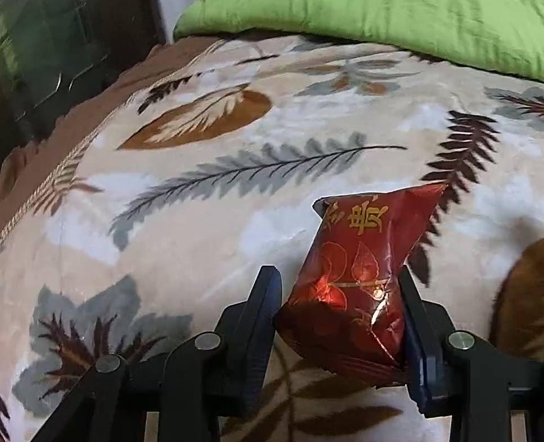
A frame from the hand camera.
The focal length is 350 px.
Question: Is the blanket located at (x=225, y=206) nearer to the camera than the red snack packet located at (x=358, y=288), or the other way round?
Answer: The red snack packet.

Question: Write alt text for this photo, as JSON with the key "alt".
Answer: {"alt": "A black gripper around a shiny red packet on pale fabric with a brown and grey leaf print"}

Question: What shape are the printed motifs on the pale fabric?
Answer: They are shaped like leaves and fern-like fronds.

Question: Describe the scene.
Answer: A black gripper is positioned around a small, shiny red packet with gold markings. Beneath it is pale fabric printed with brown and grey leaves. Bright green quilted fabric runs along the top edge, and a dark area is visible at the upper left.

